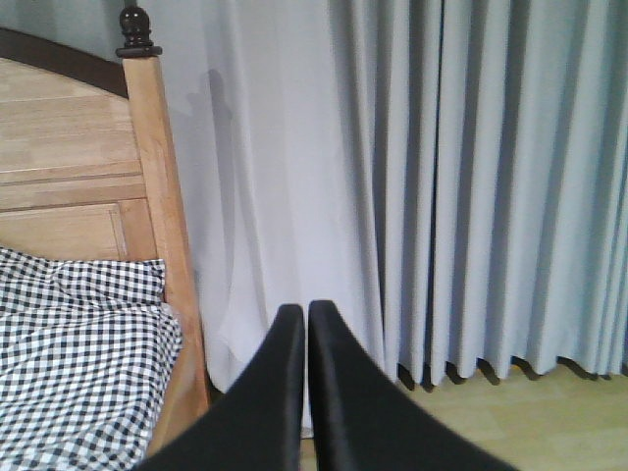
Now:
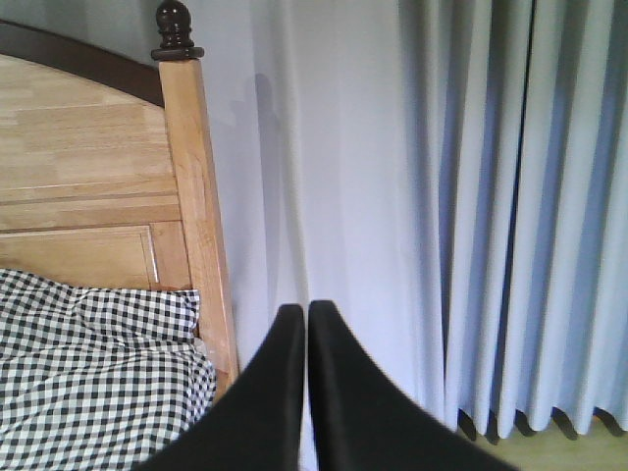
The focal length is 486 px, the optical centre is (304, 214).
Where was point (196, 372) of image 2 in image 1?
[164, 328]
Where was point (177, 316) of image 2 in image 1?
[145, 282]
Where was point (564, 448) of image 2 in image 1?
[489, 392]
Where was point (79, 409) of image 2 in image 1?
[64, 355]
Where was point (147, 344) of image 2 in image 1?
[119, 306]
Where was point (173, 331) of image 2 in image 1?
[142, 295]
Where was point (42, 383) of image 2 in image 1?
[29, 336]
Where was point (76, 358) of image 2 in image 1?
[57, 316]
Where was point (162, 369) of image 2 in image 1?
[134, 323]
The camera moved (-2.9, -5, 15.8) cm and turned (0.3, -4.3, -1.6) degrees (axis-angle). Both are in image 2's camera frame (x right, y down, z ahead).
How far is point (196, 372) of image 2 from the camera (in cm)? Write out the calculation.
Match in image 1: (164, 328)
Lens distortion: small
Corrected for the turn = (164, 328) rotated by (-0.3, 4.3, 1.6) degrees = (200, 325)
Disparity in y = 325 − 372 = -47 px
Pixels from centre = 325 − 214 = 111 px
Depth = (focal length × move down − pixels from centre × move ahead) ÷ disparity = (486 × (-5) − 111 × 15.8) ÷ (-47) = (-2430 − 1753.8) ÷ (-47) = -4183.8 ÷ (-47) = 89.0 cm
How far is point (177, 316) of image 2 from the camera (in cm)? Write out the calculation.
Match in image 1: (145, 282)
Lens distortion: small
Corrected for the turn = (145, 282) rotated by (-0.3, 4.3, 1.6) degrees = (183, 279)
Disparity in y = 279 − 316 = -37 px
Pixels from centre = 279 − 214 = 65 px
Depth = (focal length × move down − pixels from centre × move ahead) ÷ disparity = (486 × (-5) − 65 × 15.8) ÷ (-37) = (-2430 − 1027) ÷ (-37) = -3457 ÷ (-37) = 93.4 cm
